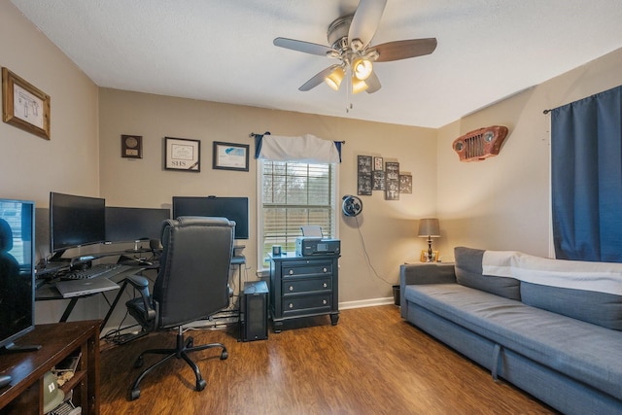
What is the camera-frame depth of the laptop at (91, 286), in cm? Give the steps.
Edges: (57, 290), (117, 284)
Physical span parallel to the image plane ~ 36.0 cm
Apparent span = sqrt((117 - 57)**2 + (290 - 284)**2) = 60 px
Focal length ~ 240 px
Distance from the camera = focal length * physical span / apparent span = 240 * 36.0 / 60 = 144.0 cm
